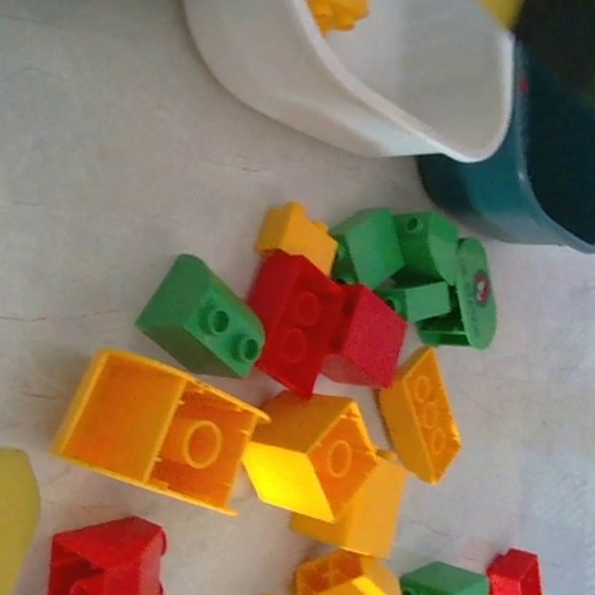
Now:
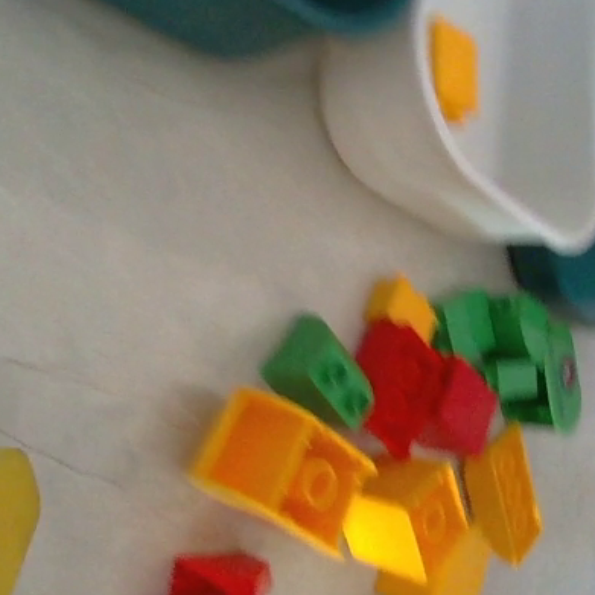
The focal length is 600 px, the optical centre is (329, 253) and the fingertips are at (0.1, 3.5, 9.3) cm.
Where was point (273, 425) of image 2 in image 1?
[141, 388]
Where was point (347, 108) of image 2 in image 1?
[212, 13]
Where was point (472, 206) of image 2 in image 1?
[365, 122]
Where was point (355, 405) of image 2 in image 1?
[242, 351]
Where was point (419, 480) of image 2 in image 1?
[318, 420]
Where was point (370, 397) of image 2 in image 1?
[261, 339]
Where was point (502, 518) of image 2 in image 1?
[419, 439]
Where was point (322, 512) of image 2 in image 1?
[206, 472]
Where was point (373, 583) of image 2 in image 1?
[287, 522]
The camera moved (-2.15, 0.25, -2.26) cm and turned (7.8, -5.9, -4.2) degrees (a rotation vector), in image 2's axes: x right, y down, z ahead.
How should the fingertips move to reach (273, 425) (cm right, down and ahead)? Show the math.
Match in image 1: (141, 388)
Lens distortion: small
Without the rotation = (141, 388) rotated by (-7.8, 5.9, 4.2) degrees = (189, 460)
Disparity in x = 189 - 273 = -84 px
Pixels from centre = 189 - 329 = -140 px
Depth = (focal length · move right - pixels from centre · move ahead) / disparity = (600 · (-2.15) - (-140) · (-2.26)) / (-84) = (-1290 - 316.4) / (-84) = -1606.4 / (-84) = 19.1 cm
Right of the camera = (x - centre x) · depth / focal length = (273 - 329) · 19.1 / 600 = -1.8 cm
Down from the camera = (y - centre y) · depth / focal length = (425 - 253) · 19.1 / 600 = 5.5 cm
Offset = (right, down, depth) - fingertips = (-1.8, 5.5, 19.1) - (0.1, 3.5, 9.3) = (-1.9, 2.0, 9.8) cm
Is that point where the fingertips would close? no
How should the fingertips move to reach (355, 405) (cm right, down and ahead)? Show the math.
Match in image 1: (242, 351)
Lens distortion: small
Without the rotation = (242, 351) rotated by (-7.8, 5.9, 4.2) degrees = (293, 431)
Disparity in x = 293 - 355 = -62 px
Pixels from centre = 293 - 329 = -36 px
Depth = (focal length · move right - pixels from centre · move ahead) / disparity = (600 · (-2.15) - (-36) · (-2.26)) / (-62) = (-1290 - 81.36) / (-62) = -1371.36 / (-62) = 22.1 cm
Right of the camera = (x - centre x) · depth / focal length = (355 - 329) · 22.1 / 600 = 1.0 cm
Down from the camera = (y - centre y) · depth / focal length = (405 - 253) · 22.1 / 600 = 5.6 cm
Offset = (right, down, depth) - fingertips = (1.0, 5.6, 22.1) - (0.1, 3.5, 9.3) = (0.9, 2.1, 12.8) cm
Is that point where the fingertips would close? no
